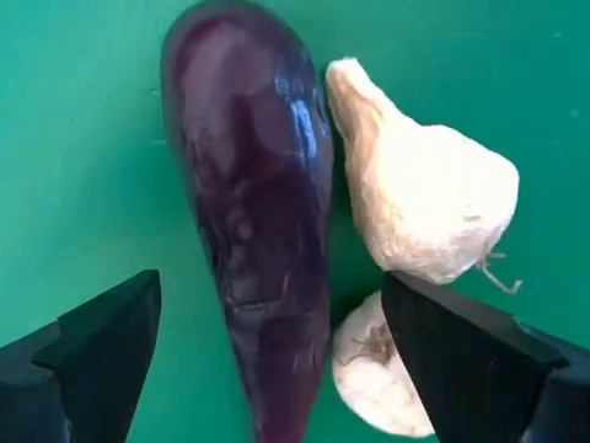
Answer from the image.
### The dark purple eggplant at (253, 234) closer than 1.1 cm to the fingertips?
nope

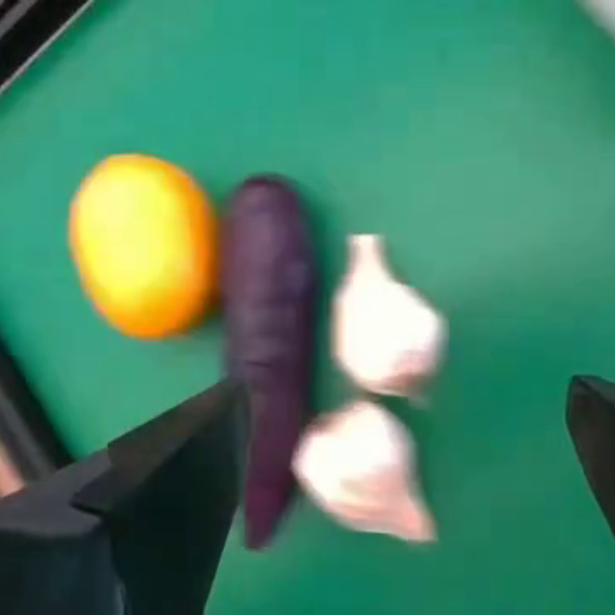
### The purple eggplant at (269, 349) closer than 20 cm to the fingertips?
yep

